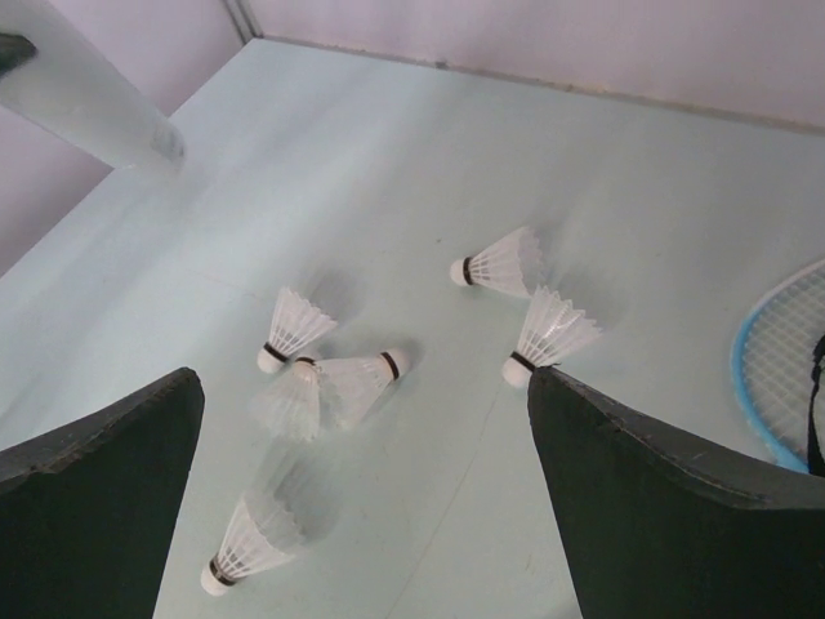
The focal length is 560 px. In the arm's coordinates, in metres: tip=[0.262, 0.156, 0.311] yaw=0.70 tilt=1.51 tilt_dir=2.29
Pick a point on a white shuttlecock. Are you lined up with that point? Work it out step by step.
White shuttlecock: at (558, 332)
Spot straight below the gripper: (488, 578)
Gap right in the image ≈ 0.080 m
Gap up in the image ≈ 0.164 m
Image right, in the arm's axes = (cos(yaw), sin(yaw)) = (cos(0.70), sin(0.70)) = (0.765, 0.644)
Image up, in the arm's axes = (-sin(yaw), cos(yaw)) = (-0.644, 0.765)
Move = gap right × image right + gap up × image up = 0.080 × (0.765, 0.644) + 0.164 × (-0.644, 0.765) = (-0.044, 0.177) m
New position = tip + move = (0.262, 0.156) + (-0.044, 0.177) = (0.218, 0.333) m
Distance to move = √((-0.044)² + 0.177²) = 0.182 m
Lined up (within 0.02 m)? 0.182 ≥ 0.02, so no
